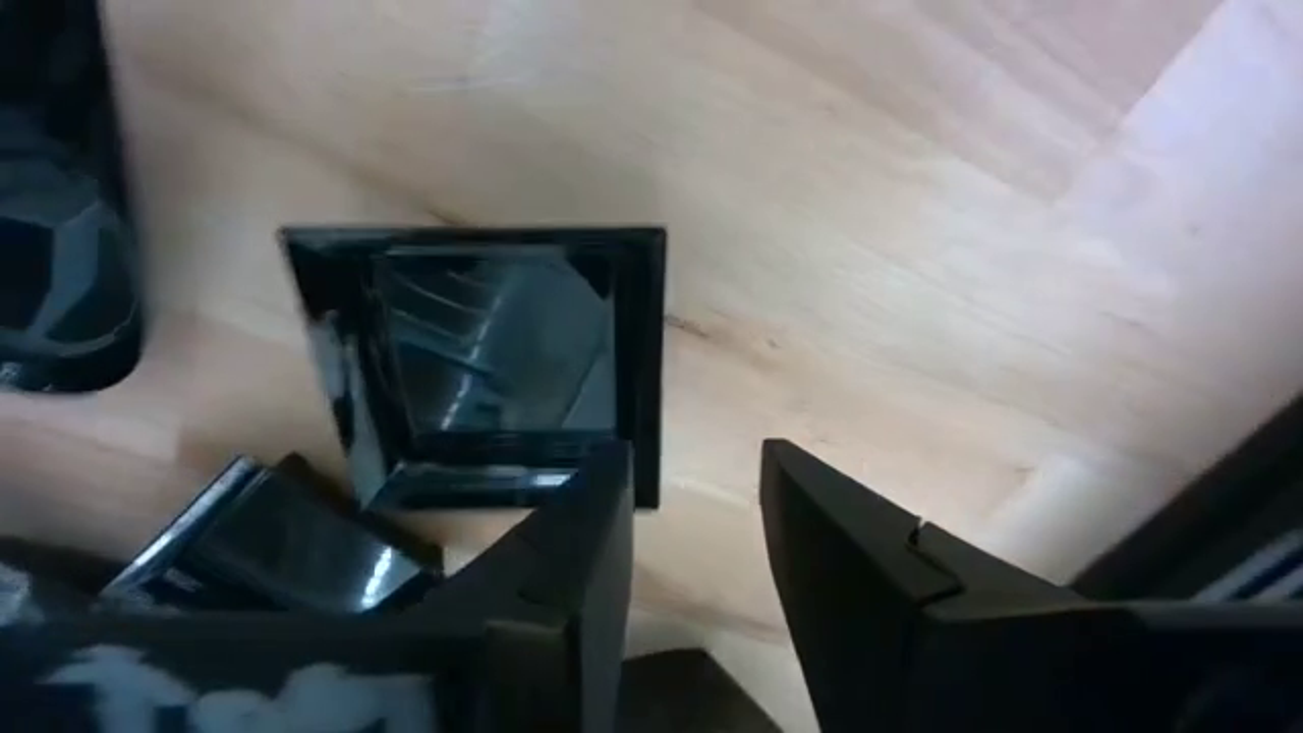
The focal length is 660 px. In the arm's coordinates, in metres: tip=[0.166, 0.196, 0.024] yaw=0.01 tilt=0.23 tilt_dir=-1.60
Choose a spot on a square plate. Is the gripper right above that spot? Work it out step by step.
Square plate: at (489, 357)
Spot straight below the gripper: (701, 360)
Gap right in the image ≈ -0.042 m
Gap up in the image ≈ 0.005 m
Image right, in the arm's axes = (cos(yaw), sin(yaw)) = (cos(0.01), sin(0.01)) = (1.000, 0.010)
Image up, in the arm's axes = (-sin(yaw), cos(yaw)) = (-0.010, 1.000)
Move = gap right × image right + gap up × image up = -0.042 × (1.000, 0.010) + 0.005 × (-0.010, 1.000) = (-0.042, 0.005) m
Target = tip + move = (0.166, 0.196) + (-0.042, 0.005) = (0.124, 0.201) m
Distance to move = √((-0.042)² + 0.005²) = 0.042 m
Lined up (within 0.02 m)? 0.042 ≥ 0.02, so no
